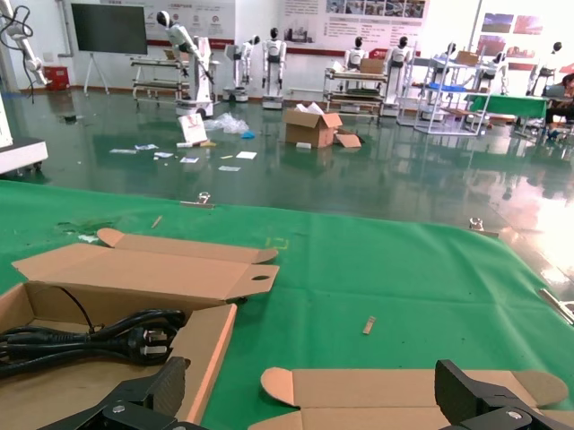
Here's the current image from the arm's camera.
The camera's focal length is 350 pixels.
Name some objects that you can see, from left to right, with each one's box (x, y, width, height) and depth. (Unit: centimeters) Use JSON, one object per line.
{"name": "open cardboard box", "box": [0, 228, 278, 202], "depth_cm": 45.7}
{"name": "white humanoid robot", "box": [0, 0, 48, 174], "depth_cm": 256.3}
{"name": "black power cable", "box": [0, 288, 186, 90], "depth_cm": 35.1}
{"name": "red box", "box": [44, 66, 25, 24], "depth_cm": 553.8}
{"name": "black display screen", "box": [72, 4, 75, 51], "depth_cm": 542.0}
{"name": "white humanoid robot", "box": [157, 11, 56, 106], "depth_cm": 492.6}
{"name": "metal binder clip", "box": [180, 192, 35, 17], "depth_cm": 79.2}
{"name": "white plastic bag", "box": [204, 113, 45, 20], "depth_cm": 479.6}
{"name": "white humanoid robot", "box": [223, 35, 37, 67], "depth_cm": 557.5}
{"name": "white paper sheet", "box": [236, 151, 21, 8], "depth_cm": 377.5}
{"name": "open cardboard box", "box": [249, 367, 325, 63], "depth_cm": 34.2}
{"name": "white humanoid robot", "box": [263, 28, 23, 81], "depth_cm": 545.9}
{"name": "white humanoid robot", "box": [344, 37, 25, 35], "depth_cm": 551.4}
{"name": "white humanoid robot", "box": [384, 37, 28, 70], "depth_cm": 518.1}
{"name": "white humanoid robot", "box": [474, 52, 35, 43], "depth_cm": 480.7}
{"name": "white humanoid robot", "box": [526, 42, 36, 54], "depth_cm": 495.4}

